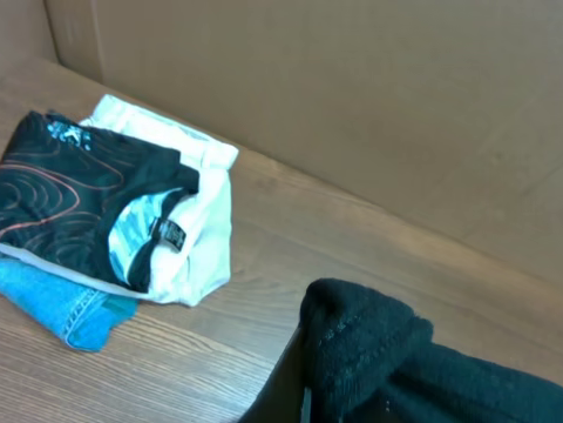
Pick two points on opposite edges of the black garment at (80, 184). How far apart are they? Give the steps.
True span ≈ 18.5 cm
Opposite edges: (55, 262), (99, 129)
Apparent span = sqrt((99 - 55)^2 + (262 - 129)^2) = 140 px
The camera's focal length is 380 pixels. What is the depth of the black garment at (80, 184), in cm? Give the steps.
Depth = focal length * true span / apparent span = 380 * 18.5 / 140 = 50.2 cm
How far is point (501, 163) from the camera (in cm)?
66.0
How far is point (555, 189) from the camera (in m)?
0.676
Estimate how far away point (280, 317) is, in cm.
61.0
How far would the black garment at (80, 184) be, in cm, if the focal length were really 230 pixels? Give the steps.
Depth = focal length * true span / apparent span = 230 * 18.5 / 140 = 30.4 cm
